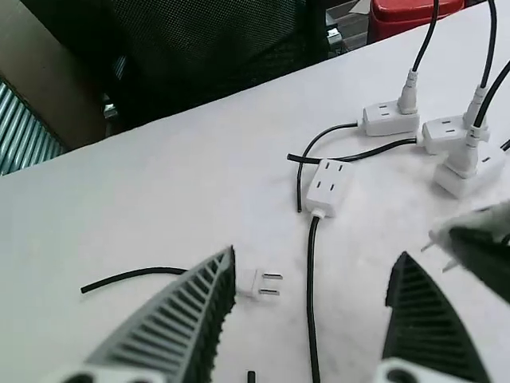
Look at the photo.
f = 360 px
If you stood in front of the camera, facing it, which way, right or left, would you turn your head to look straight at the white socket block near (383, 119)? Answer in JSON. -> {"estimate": "left"}
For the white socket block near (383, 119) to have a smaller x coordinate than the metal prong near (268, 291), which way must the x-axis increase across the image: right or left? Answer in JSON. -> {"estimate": "left"}
